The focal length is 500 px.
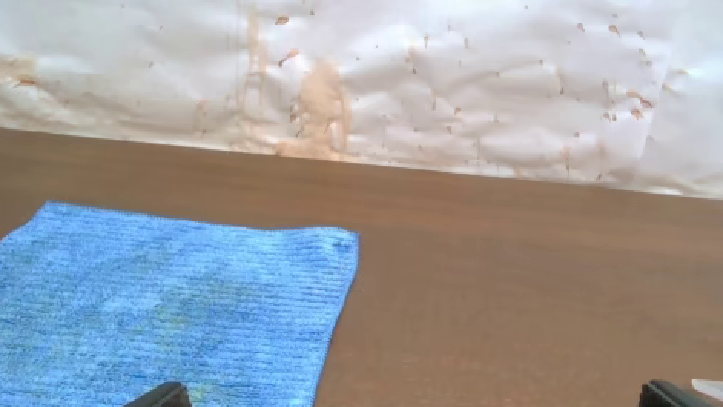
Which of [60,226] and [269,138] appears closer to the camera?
[60,226]

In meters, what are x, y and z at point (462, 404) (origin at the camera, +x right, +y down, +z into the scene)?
(0.064, 0.126, 0.302)

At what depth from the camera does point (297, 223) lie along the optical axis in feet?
1.604

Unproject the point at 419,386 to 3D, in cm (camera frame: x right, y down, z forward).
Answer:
(3.8, 11.8, 31.5)

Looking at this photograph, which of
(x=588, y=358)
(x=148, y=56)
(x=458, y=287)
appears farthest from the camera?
(x=148, y=56)

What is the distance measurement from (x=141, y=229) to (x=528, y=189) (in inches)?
16.43

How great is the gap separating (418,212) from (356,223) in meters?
0.070

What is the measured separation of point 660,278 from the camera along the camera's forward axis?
43.1 centimetres

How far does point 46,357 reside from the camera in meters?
0.325

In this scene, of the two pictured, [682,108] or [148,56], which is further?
[148,56]

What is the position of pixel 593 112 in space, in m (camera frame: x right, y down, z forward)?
(0.274, -0.107, 0.573)

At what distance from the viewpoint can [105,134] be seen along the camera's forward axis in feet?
2.166

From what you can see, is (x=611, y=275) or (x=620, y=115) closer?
(x=611, y=275)

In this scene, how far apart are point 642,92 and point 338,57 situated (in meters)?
0.354

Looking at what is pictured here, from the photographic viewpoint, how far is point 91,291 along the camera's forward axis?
0.384 m

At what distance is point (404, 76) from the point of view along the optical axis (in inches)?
23.07

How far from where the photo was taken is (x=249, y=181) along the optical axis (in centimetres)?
56.3

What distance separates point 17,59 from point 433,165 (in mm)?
515

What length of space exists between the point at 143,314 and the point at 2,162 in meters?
0.337

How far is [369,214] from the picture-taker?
20.17 inches

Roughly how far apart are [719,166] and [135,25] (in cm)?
71.5

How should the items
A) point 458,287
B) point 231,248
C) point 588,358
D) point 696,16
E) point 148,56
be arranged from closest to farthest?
point 588,358 < point 458,287 < point 231,248 < point 696,16 < point 148,56

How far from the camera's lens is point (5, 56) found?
63.6cm
